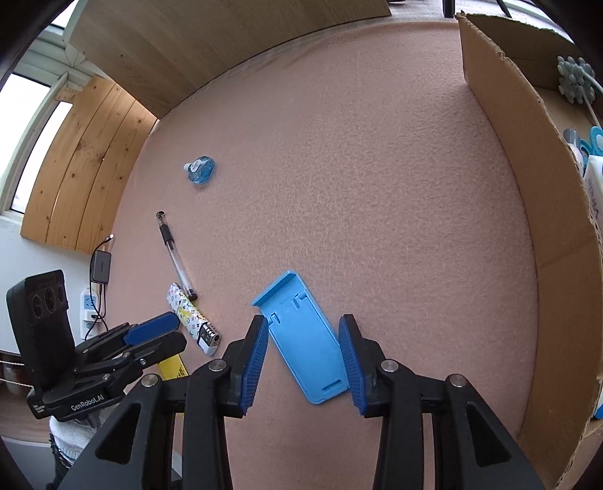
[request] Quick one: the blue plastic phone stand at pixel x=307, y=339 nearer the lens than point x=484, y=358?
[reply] No
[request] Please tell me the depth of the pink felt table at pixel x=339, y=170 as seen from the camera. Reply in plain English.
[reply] The image puts the pink felt table at pixel x=339, y=170 at a depth of 14.4 centimeters.
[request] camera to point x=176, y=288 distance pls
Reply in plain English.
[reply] The camera depth at point x=176, y=288 is 19.4 centimeters.
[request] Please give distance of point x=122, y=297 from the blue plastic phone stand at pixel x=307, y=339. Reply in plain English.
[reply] The Euclidean distance from point x=122, y=297 to the blue plastic phone stand at pixel x=307, y=339 measures 34.5 centimeters.
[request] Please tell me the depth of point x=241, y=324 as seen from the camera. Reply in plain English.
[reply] In this image, the depth of point x=241, y=324 is roughly 15.8 centimeters.
